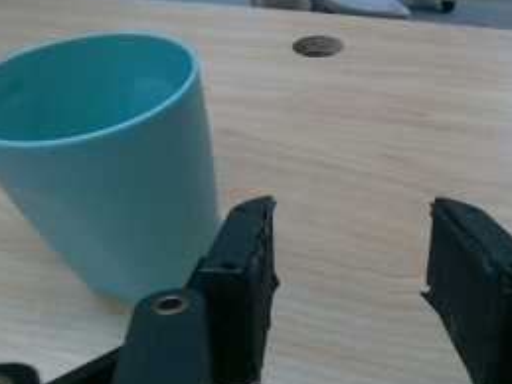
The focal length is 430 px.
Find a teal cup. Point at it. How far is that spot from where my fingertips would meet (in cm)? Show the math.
Where the fingertips would meet: pixel (349, 228), depth ≈ 11.2 cm
Teal cup: pixel (80, 115), depth ≈ 20.1 cm
Ahead = object depth − fingertip depth = 20.1 − 11.2 = 8.9 cm
Right of the fingertips ≈ -12.0 cm
Down from the fingertips ≈ -4.8 cm
Distance = √(ahead² + right² + down²) = √(8.9² + (-12.0)² + (-4.8)²) = 15.7 cm
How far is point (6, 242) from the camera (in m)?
0.235
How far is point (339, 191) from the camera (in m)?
0.258
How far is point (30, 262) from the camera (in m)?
0.225
